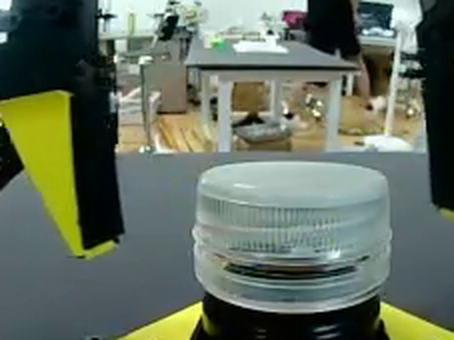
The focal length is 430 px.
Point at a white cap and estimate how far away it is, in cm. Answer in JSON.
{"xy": [291, 233], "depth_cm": 7.4}
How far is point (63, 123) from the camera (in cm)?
8.6
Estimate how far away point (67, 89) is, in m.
0.087
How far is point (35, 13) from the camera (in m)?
0.088
